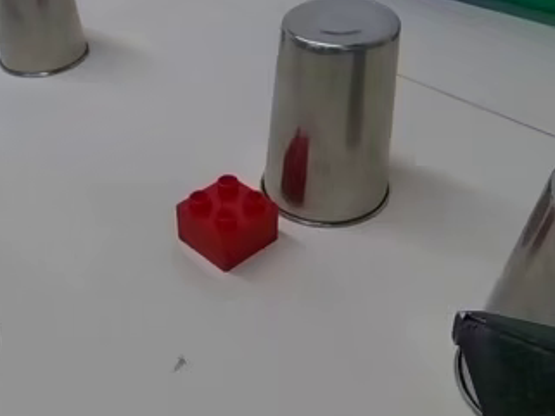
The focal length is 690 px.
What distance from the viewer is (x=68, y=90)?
413mm

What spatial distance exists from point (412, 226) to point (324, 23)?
0.317 ft

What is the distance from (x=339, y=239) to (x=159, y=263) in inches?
3.11

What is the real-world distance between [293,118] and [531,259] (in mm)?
112

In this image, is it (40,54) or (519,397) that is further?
(40,54)

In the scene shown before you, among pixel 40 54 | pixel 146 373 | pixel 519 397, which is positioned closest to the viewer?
pixel 519 397

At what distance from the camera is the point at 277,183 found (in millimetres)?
316

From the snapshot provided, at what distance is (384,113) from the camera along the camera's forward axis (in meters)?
0.30

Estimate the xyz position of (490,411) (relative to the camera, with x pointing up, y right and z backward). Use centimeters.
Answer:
(-2.9, 3.0, -10.0)

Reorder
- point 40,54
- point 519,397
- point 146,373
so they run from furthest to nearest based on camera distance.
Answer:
point 40,54
point 146,373
point 519,397

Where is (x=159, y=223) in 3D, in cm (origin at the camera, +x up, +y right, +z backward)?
(-0.7, -5.4, -31.0)

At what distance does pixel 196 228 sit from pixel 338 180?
0.07 metres

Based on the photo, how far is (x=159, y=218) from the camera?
1.029 feet

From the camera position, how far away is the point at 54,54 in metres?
0.43

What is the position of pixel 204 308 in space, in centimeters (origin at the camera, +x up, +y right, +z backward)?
(-4.0, -2.9, -27.1)

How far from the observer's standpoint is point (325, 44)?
271 millimetres

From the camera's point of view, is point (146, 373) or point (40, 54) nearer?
point (146, 373)

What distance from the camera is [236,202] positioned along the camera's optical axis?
11.59 inches

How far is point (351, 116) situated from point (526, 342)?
0.20 metres

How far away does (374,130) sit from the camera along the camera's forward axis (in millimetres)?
299

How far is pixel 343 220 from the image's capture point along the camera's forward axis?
31.5cm

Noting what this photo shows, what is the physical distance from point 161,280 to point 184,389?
58 mm
